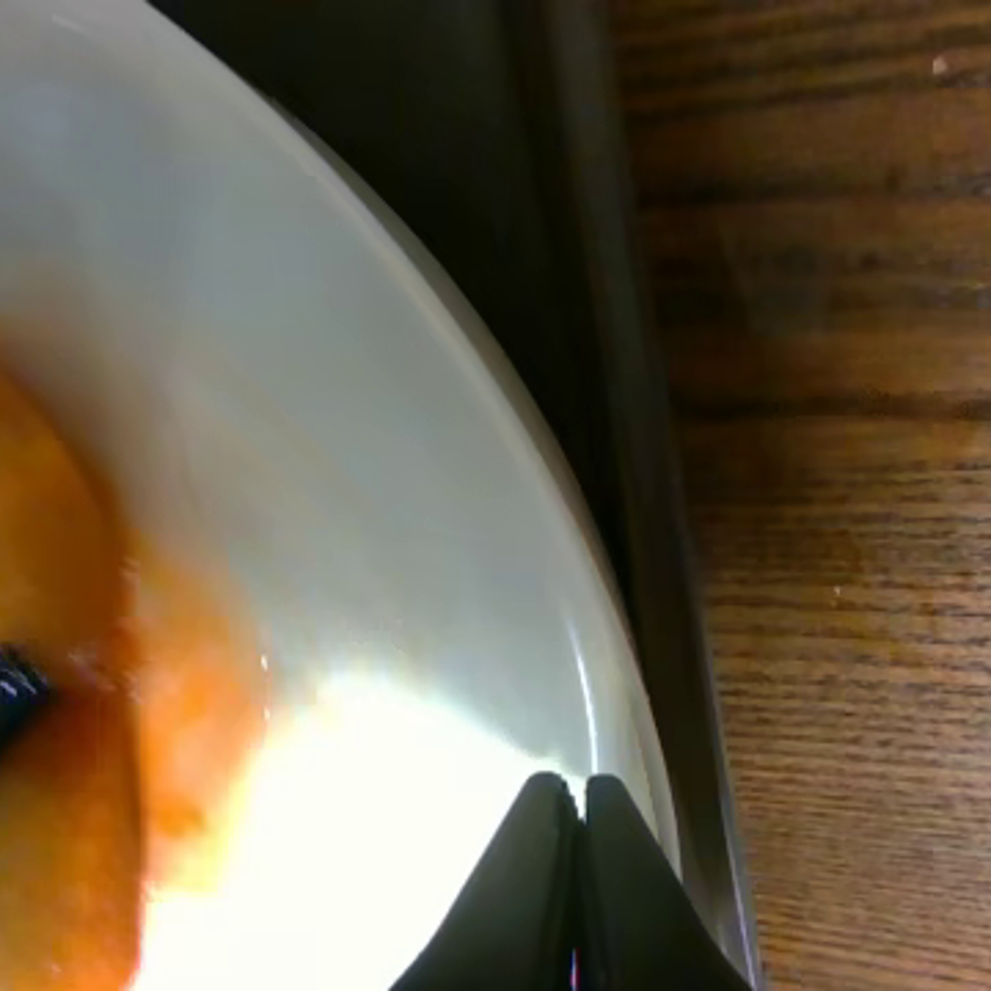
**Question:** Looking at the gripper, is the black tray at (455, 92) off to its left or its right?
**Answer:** Left.

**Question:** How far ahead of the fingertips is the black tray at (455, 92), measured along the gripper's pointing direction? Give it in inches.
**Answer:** 0.9 inches.

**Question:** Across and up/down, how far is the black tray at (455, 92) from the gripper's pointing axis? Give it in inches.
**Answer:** 0.4 inches left; 2.8 inches up.

